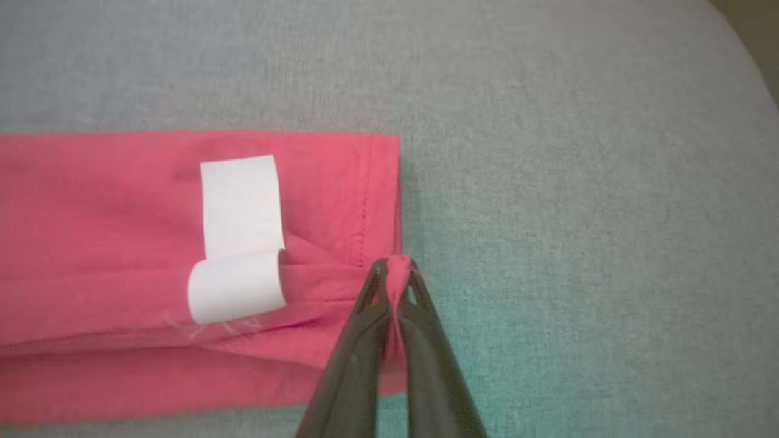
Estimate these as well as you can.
Could you tell me the width of the white label (millimeters)? Digits only.
=> 26
